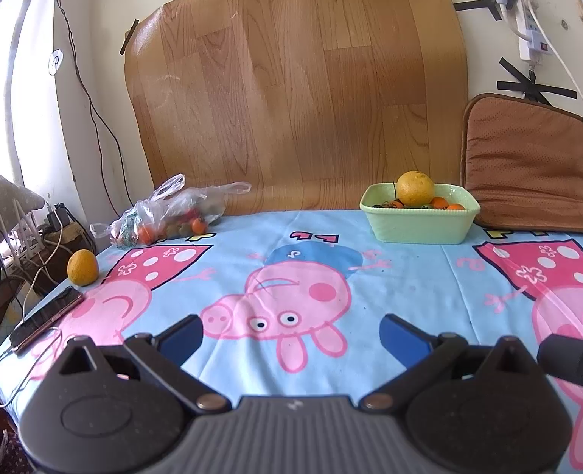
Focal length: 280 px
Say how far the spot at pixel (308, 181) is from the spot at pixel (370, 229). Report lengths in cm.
Estimated: 21.4cm.
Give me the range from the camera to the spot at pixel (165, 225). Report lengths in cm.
About 52.7cm.
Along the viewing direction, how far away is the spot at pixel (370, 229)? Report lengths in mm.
Approximately 433mm.
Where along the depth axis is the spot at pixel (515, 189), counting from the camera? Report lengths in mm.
Its depth is about 443mm.
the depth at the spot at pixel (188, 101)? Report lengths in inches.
22.6in, roughly.
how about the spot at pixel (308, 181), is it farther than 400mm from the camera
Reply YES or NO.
YES.
